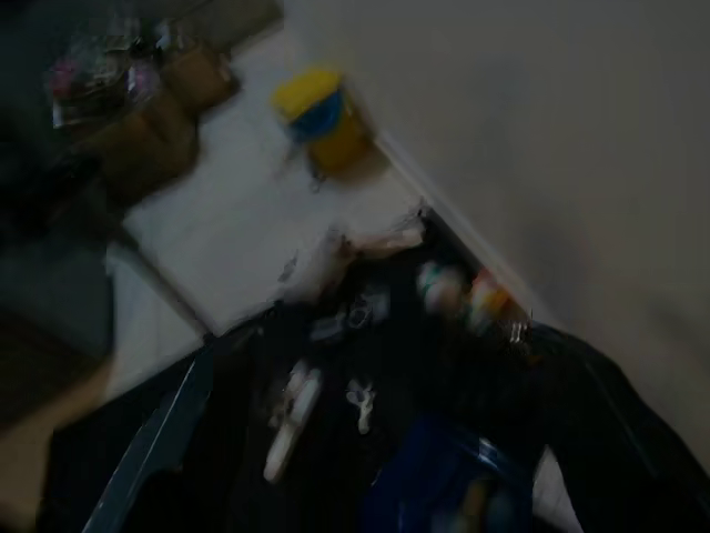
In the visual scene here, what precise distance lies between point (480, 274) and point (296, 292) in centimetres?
43.1

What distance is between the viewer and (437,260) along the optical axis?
3.518ft

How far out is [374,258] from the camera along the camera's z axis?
1155 mm

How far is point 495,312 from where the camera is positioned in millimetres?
902

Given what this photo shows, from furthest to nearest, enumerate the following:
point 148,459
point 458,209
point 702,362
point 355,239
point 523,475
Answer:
point 355,239 → point 458,209 → point 523,475 → point 702,362 → point 148,459

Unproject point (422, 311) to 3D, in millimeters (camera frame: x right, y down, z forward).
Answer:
(158, 112, 1004)

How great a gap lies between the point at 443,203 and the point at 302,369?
49.9cm

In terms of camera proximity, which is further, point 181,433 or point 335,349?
point 335,349

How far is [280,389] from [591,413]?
40.00 inches

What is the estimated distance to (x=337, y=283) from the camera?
1153mm

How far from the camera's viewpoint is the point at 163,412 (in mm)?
74

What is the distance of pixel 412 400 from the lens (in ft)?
2.923

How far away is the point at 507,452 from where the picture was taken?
77.0cm

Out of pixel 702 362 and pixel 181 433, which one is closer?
pixel 181 433

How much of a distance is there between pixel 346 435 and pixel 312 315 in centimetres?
31.6

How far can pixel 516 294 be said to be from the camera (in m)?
0.866

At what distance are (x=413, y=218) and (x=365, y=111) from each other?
325 mm

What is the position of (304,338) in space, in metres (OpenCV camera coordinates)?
(-0.115, 0.189, 1.107)

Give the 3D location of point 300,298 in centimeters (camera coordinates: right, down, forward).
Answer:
(-12.4, 9.0, 109.5)

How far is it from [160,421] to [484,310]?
0.885 meters

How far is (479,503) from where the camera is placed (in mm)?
739

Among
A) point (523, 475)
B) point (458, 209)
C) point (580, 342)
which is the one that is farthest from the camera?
point (458, 209)

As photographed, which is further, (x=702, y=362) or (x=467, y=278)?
(x=467, y=278)
